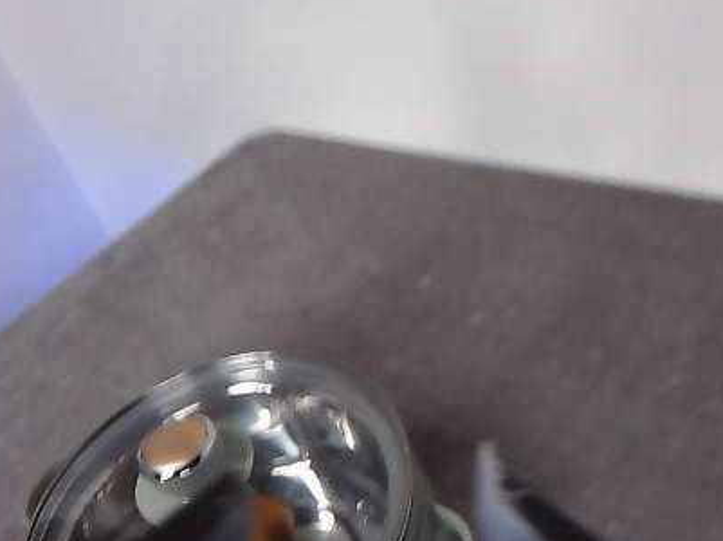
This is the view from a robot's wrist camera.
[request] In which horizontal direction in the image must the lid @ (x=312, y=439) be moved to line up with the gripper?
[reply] right
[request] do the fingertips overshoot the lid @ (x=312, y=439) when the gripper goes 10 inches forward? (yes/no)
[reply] no
